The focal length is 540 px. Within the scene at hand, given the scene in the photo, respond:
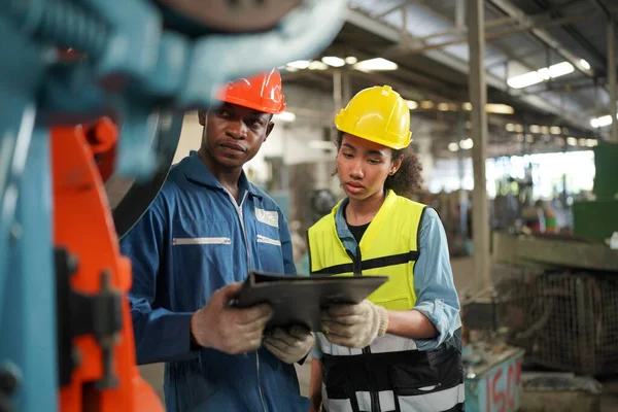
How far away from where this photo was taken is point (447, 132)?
62.2 feet

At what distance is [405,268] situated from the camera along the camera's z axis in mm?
1721

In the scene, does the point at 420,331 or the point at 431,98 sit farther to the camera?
the point at 431,98

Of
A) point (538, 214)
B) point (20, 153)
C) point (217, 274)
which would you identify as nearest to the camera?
point (20, 153)

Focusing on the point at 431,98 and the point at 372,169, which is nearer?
the point at 372,169

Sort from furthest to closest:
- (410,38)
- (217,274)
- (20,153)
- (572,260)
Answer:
(410,38)
(572,260)
(217,274)
(20,153)

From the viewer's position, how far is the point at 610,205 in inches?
198

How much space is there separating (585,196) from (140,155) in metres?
17.6

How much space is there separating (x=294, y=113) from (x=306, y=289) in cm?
1281

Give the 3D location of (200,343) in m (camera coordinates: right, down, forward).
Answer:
(-0.23, 0.29, 1.14)

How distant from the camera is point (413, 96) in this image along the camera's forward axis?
13.9 m

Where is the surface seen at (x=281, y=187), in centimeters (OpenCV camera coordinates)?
(-44, -29, 870)

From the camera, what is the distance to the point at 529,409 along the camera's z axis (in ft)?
12.8

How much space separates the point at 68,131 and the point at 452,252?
12011 mm

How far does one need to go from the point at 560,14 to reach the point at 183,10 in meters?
10.2

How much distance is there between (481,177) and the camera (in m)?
5.81

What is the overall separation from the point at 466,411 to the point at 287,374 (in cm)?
213

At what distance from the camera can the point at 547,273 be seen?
15.4 feet

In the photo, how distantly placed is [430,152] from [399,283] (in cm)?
1882

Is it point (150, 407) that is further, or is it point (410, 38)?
point (410, 38)

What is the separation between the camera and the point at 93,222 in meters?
0.61

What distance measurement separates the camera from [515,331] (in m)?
4.79

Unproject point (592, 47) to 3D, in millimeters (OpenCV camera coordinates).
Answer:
(5757, -3207, 11023)
